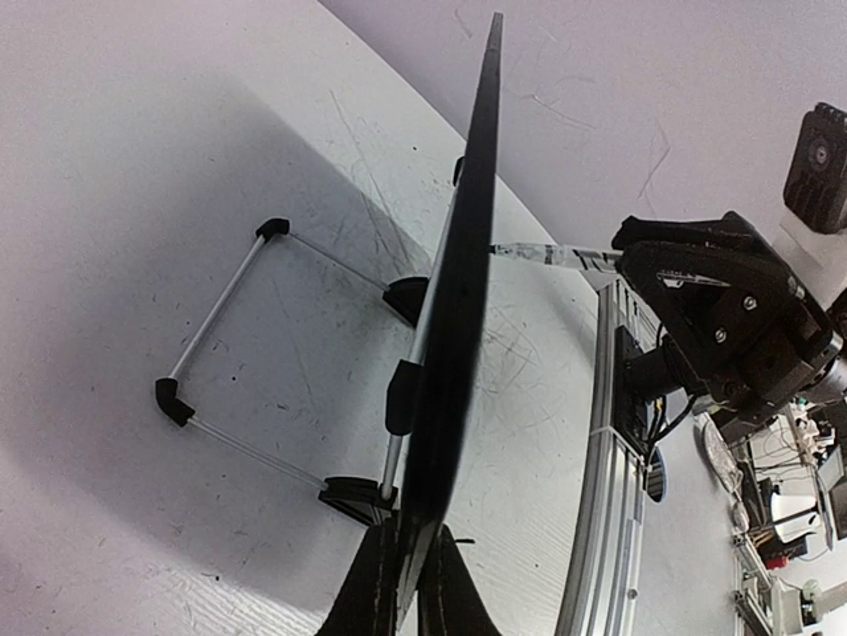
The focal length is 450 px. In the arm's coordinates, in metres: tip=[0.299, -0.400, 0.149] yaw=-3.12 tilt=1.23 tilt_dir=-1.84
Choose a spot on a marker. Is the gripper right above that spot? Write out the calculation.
Marker: at (565, 257)
Spot straight below the gripper: (225, 564)
Gap right in the image: about 0.068 m
Gap up in the image: about 0.117 m
Image right, in the arm's axes = (cos(yaw), sin(yaw)) = (cos(-3.12), sin(-3.12)) = (-1.000, -0.022)
Image up, in the arm's axes = (-sin(yaw), cos(yaw)) = (0.022, -1.000)
Move = gap right * image right + gap up * image up = 0.068 * (-1.000, -0.022) + 0.117 * (0.022, -1.000) = (-0.065, -0.118) m
Goal = tip + move = (0.299, -0.400) + (-0.065, -0.118) = (0.234, -0.518) m
Length of the move = sqrt((-0.065)^2 + (-0.118)^2) = 0.135 m
Lined up (within 0.02 m)? 0.135 >= 0.02, so no
